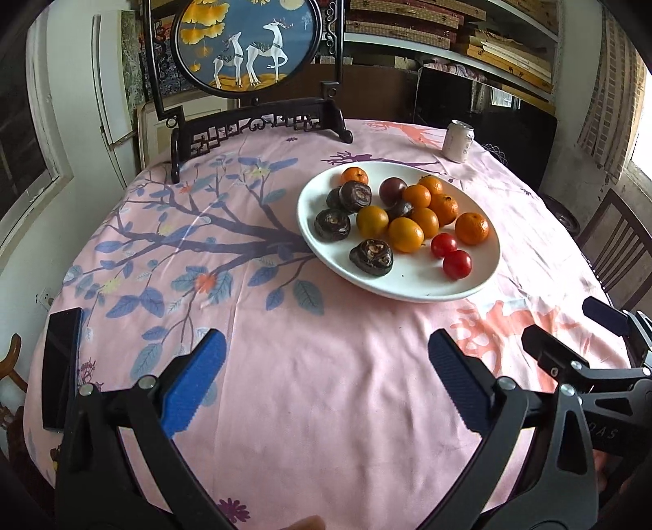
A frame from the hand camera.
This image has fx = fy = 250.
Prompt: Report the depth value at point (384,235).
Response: 10.9 in

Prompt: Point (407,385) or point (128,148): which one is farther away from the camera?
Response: point (128,148)

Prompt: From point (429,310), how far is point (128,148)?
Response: 63.5 in

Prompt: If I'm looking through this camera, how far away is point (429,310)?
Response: 9.1 in

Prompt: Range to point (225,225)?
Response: 12.2 in

